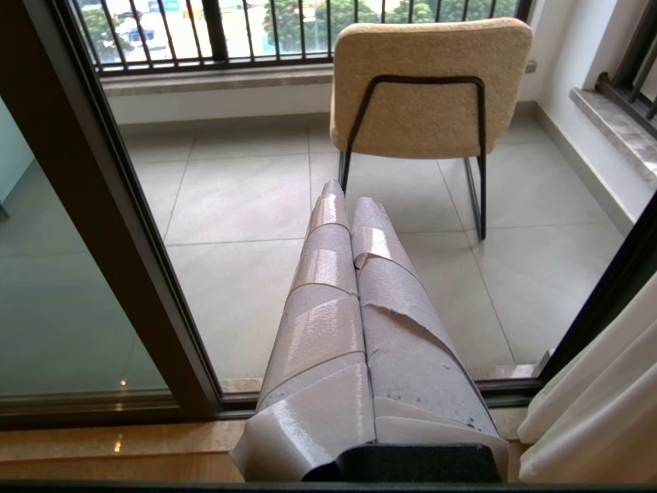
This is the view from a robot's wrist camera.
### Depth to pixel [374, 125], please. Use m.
Pixel [374, 125] sits about 1.429 m away.

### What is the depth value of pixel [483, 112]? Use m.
It's about 1.356 m away.

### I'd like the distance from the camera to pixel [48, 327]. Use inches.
About 34.9 in.

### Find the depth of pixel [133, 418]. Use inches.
Approximately 45.4 in.

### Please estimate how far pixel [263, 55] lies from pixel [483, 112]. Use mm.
Straight line: 1256 mm.

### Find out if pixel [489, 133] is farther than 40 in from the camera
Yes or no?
Yes.

